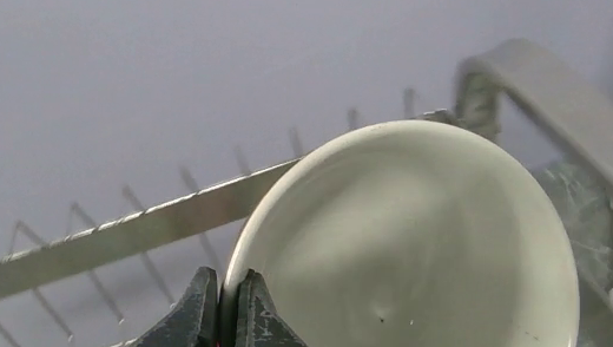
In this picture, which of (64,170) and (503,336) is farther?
(64,170)

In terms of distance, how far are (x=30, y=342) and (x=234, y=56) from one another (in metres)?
0.387

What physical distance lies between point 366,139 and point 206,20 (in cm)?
32.1

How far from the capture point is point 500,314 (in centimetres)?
17.2

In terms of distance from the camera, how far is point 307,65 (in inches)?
19.29

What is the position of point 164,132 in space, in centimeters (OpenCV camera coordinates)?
(-13.1, -3.7, 46.2)

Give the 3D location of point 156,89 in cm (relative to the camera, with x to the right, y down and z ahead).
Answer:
(-13.1, -7.3, 43.8)

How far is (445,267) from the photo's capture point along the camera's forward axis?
0.589 ft

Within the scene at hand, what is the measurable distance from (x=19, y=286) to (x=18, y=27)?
8.05 inches

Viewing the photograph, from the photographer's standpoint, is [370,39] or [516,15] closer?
[370,39]

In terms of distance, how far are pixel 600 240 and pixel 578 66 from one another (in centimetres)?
20.9

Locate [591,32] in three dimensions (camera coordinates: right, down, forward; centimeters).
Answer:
(32.4, -15.9, 63.0)

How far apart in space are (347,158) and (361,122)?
0.411 metres

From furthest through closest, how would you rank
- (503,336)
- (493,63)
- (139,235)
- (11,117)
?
(11,117)
(139,235)
(493,63)
(503,336)

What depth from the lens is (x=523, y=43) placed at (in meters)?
0.215

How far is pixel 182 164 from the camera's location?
48.7 centimetres

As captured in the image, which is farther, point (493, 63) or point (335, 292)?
point (493, 63)

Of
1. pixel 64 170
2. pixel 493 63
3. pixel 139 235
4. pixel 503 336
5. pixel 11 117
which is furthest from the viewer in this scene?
pixel 64 170

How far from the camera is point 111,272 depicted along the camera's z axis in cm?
53.0

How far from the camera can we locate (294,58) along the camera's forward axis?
0.480 meters

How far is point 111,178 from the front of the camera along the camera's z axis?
1.519 feet

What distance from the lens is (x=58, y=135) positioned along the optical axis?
420 millimetres
